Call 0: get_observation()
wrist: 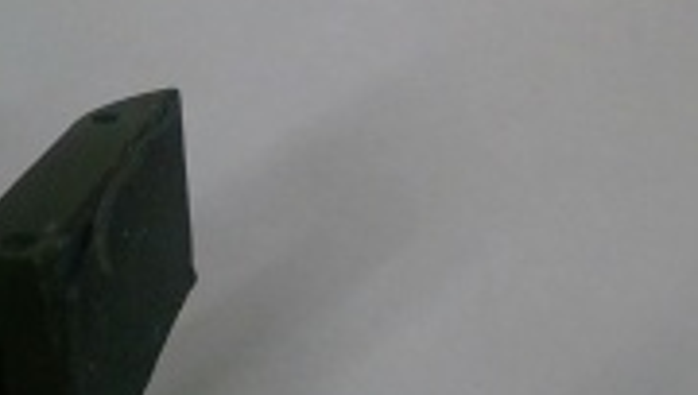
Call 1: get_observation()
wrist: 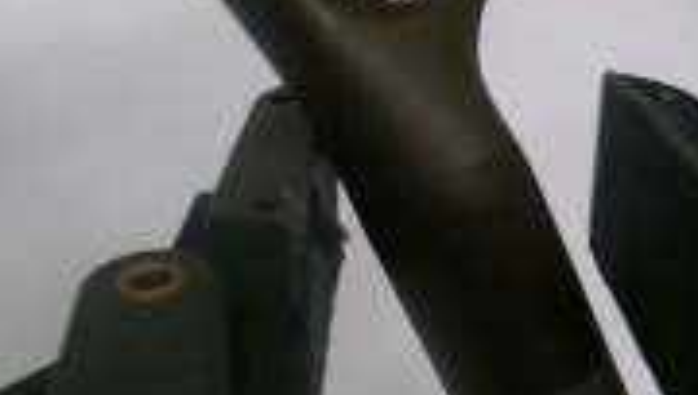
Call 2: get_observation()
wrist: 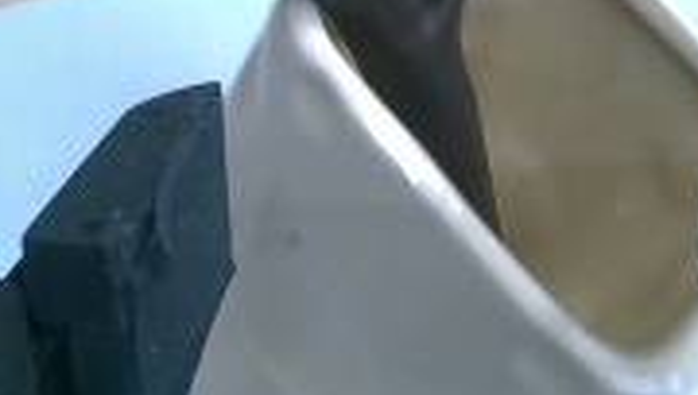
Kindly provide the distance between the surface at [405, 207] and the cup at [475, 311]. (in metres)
0.017 metres

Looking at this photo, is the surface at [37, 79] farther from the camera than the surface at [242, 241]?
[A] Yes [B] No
A

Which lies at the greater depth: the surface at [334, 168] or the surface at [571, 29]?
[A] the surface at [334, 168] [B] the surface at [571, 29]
B

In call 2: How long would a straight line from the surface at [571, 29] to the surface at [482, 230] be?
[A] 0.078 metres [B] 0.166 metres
A

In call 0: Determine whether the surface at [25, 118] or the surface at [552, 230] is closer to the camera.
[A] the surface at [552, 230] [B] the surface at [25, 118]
B

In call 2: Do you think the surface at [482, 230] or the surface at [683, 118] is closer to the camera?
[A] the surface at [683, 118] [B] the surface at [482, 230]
B

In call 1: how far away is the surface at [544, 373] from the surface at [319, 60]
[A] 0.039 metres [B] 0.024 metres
A

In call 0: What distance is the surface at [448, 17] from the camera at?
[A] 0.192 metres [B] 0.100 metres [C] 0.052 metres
A

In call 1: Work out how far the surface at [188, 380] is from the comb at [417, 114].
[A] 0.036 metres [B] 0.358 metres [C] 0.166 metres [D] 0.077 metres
A

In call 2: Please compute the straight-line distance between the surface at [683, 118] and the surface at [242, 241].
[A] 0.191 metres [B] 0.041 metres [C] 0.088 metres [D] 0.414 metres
C

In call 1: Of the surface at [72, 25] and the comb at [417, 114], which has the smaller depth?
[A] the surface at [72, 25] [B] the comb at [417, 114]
B

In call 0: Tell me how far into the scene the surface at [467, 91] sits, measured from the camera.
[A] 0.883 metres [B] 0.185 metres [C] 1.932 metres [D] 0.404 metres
B

